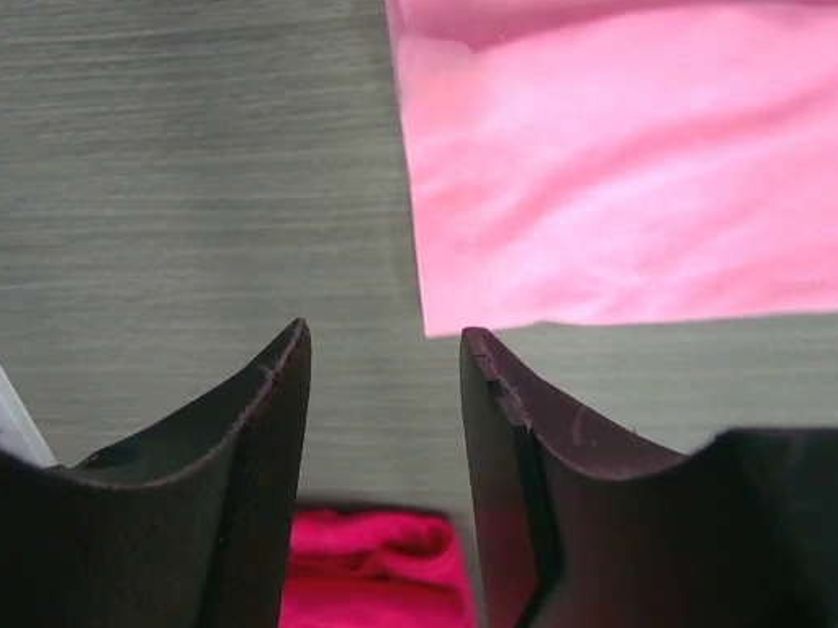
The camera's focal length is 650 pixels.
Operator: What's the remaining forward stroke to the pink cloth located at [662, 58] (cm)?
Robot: 9 cm.
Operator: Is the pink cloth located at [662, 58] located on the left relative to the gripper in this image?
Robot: No.
